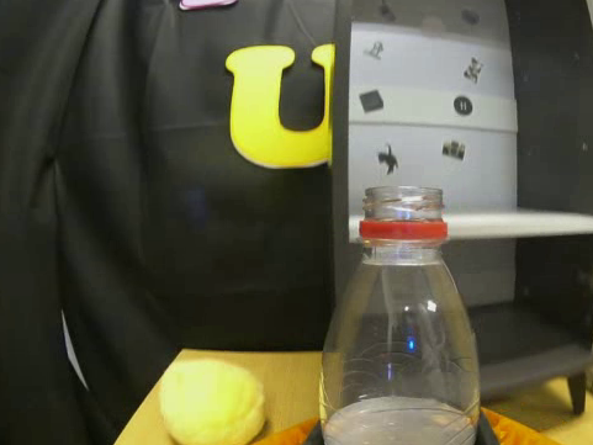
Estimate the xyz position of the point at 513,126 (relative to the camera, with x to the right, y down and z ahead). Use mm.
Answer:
(406, -218, 648)

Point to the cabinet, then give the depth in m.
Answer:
[464,114], 0.649 m

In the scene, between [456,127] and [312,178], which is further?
[312,178]

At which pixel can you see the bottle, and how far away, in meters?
(400, 397), 0.103 meters

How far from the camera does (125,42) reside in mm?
818

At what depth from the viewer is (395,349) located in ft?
0.349

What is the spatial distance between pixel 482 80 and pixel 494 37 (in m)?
0.123

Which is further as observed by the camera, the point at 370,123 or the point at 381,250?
the point at 370,123

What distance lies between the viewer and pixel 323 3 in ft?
2.641

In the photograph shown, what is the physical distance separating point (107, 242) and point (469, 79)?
34.52 inches

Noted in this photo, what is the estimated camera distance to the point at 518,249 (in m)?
0.656

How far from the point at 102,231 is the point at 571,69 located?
1.010 meters

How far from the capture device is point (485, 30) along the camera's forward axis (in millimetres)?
632

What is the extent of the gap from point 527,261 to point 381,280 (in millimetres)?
644

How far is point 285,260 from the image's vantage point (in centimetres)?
85.5

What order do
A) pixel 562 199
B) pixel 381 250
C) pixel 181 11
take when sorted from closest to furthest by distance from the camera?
1. pixel 381 250
2. pixel 562 199
3. pixel 181 11

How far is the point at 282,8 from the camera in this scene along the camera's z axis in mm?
807

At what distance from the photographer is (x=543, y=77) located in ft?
1.754

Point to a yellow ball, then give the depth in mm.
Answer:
(212, 406), 472 mm

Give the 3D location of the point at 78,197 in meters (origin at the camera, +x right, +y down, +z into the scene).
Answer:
(-0.543, -0.069, 0.848)
